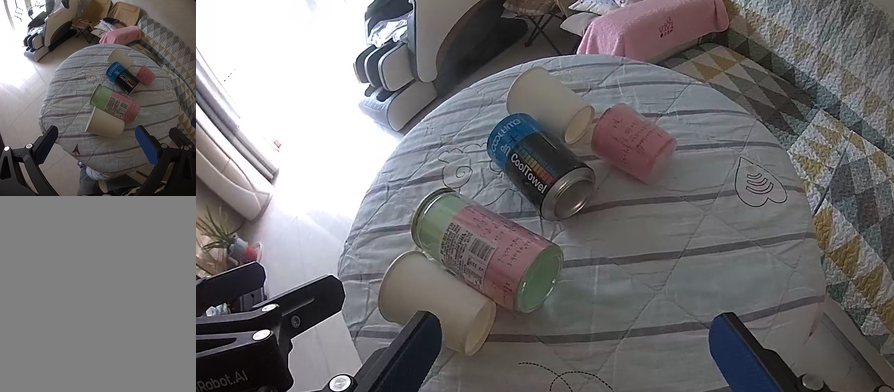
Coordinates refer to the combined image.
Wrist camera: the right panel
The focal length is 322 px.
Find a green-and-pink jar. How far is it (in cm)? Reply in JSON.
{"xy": [491, 251], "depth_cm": 24.1}
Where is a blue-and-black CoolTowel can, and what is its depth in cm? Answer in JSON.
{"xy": [543, 168], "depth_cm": 28.3}
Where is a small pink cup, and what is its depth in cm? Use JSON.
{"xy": [632, 142], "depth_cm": 29.3}
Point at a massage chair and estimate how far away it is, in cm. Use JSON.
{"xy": [439, 14], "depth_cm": 126.7}
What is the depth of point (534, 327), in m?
0.271
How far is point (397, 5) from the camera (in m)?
1.460
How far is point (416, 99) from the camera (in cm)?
154.3
